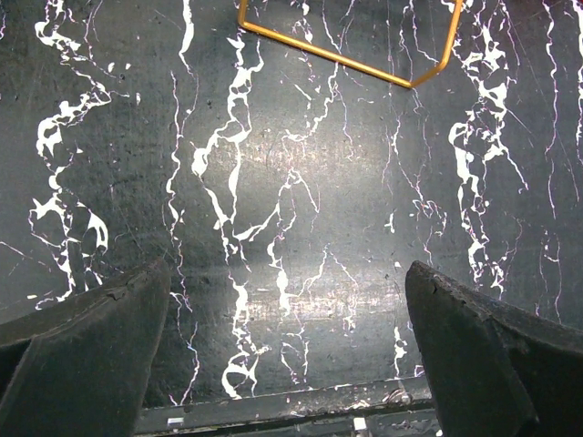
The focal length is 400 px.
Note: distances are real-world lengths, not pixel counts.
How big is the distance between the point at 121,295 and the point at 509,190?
34.1 cm

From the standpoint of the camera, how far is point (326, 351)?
1.040 ft

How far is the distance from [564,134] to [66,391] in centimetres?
42.0

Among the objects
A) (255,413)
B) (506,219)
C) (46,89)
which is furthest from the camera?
(506,219)

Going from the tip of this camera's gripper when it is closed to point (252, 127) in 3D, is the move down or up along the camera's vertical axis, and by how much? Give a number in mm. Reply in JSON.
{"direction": "up", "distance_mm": 89}

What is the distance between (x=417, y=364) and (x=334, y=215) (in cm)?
14.7

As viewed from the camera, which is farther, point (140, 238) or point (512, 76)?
point (512, 76)

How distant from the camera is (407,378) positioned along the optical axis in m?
0.332

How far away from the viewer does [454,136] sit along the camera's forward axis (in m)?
0.336

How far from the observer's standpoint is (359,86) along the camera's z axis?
1.050 feet

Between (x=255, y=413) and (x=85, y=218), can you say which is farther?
(x=255, y=413)

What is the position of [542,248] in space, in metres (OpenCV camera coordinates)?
(0.228, 0.027, 0.353)

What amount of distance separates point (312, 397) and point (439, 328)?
23.3cm

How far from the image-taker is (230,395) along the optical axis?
0.995ft

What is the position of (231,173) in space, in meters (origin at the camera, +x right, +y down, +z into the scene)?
(-0.045, -0.034, 0.302)

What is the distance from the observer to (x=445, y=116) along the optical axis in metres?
0.334

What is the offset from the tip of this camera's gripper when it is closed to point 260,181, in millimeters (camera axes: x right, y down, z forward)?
(-22, -48, 157)

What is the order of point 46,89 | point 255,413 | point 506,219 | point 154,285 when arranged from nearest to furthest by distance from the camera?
point 154,285 → point 46,89 → point 255,413 → point 506,219

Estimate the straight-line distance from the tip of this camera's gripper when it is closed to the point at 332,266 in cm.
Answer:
17.2

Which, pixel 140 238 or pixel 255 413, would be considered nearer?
pixel 140 238

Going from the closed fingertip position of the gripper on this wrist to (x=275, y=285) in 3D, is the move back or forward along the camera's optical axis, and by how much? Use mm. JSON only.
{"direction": "forward", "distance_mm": 160}

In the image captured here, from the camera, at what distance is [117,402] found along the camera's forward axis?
0.348 feet

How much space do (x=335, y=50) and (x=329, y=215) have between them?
13.2 centimetres

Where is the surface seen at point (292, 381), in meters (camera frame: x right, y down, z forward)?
(0.001, 0.130, 0.312)

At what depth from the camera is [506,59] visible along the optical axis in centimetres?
34.5

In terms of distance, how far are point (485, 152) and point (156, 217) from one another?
0.919 ft

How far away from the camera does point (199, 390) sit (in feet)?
0.980
